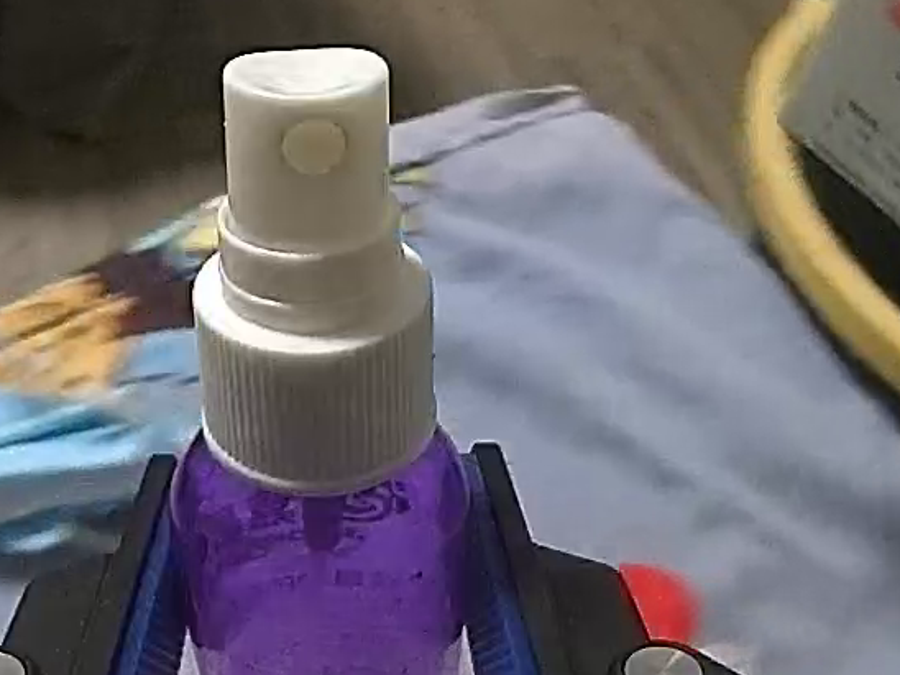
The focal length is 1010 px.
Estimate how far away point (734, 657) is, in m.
0.245
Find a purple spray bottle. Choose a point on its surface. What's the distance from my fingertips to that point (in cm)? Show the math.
Where the fingertips would meet: at (331, 500), depth ≈ 13.1 cm
Purple spray bottle: at (316, 488), depth ≈ 9.5 cm
Forward = object depth − fingertip depth = 9.5 − 13.1 = -3.6 cm
Right of the fingertips ≈ -0.1 cm
Down from the fingertips ≈ -1.1 cm
Straight-line distance = √(forward² + right² + down²) = √((-3.6)² + (-0.1)² + (-1.1)²) = 3.8 cm
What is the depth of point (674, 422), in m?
0.296
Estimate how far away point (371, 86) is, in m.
0.082
